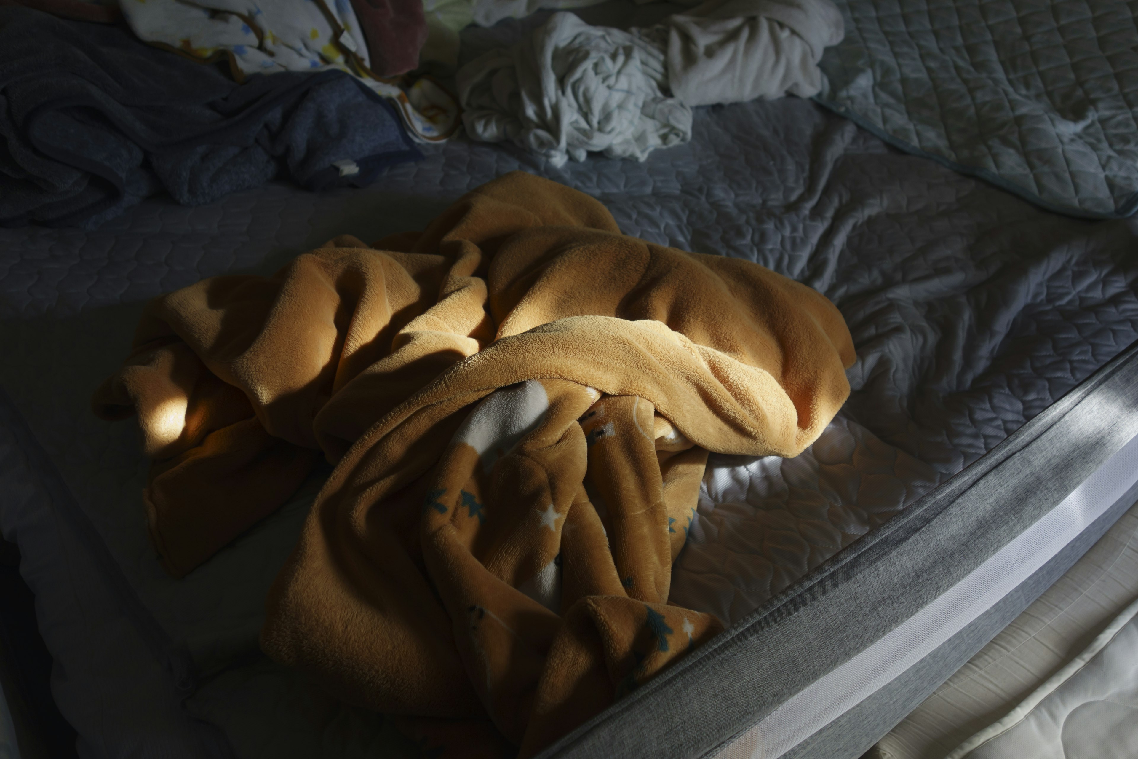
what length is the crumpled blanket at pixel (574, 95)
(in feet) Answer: 1.2
